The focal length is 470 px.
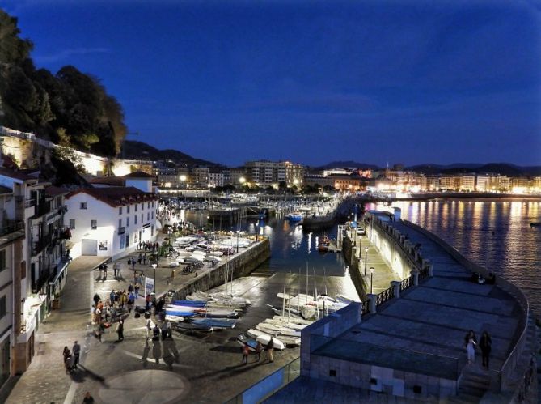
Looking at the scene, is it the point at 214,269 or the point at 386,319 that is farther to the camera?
the point at 214,269

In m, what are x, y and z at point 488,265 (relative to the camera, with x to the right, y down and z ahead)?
(27.50, 7.95, 59.50)

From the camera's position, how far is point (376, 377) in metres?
12.3

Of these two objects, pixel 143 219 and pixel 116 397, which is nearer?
pixel 116 397

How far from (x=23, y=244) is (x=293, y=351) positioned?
40.7ft

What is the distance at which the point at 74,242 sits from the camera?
38.6 m

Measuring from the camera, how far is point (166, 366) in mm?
18531

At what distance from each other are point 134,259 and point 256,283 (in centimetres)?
1072

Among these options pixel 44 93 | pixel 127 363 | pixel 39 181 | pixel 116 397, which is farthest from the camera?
pixel 44 93

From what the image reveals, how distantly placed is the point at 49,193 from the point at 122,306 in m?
9.04

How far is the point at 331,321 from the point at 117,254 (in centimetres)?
2914

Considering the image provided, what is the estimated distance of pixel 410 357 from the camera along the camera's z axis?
12609 millimetres

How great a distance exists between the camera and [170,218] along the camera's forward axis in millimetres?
74625

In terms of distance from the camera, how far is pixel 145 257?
128ft

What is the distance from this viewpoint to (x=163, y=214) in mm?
73375

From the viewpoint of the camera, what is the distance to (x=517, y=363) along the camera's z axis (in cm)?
1338

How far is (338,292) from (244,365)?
2171 centimetres

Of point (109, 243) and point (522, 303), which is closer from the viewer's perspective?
point (522, 303)

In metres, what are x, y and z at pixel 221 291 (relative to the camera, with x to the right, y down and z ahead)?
(-3.88, 7.06, 37.16)

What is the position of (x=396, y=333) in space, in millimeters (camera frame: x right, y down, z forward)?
(4290, 4483, 16062)

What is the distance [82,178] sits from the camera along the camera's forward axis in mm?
69562

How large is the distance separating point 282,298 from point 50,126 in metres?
57.9

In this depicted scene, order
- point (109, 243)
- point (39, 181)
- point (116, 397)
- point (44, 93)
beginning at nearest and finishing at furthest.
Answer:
point (116, 397)
point (39, 181)
point (109, 243)
point (44, 93)
